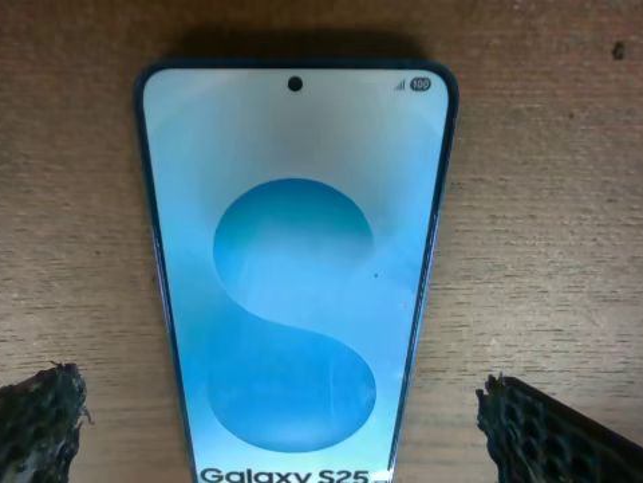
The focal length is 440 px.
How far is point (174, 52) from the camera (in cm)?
10.6
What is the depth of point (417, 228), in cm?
11.6
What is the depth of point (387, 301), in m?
0.126
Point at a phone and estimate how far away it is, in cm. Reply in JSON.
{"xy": [295, 148], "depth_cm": 10.6}
